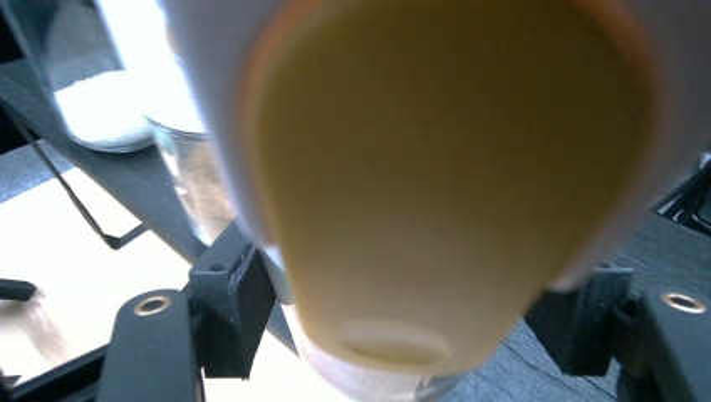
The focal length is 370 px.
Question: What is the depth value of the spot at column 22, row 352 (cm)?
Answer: 34.4

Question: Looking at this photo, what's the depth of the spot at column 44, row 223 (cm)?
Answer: 44.2

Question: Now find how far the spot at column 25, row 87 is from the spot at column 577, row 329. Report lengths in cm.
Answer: 41.7

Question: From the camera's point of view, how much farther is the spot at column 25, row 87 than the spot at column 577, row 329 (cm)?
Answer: 23.3

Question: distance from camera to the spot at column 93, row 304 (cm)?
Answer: 38.0

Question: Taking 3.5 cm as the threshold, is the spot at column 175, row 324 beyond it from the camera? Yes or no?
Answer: Yes

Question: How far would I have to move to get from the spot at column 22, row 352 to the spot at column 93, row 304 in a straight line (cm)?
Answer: 6.4

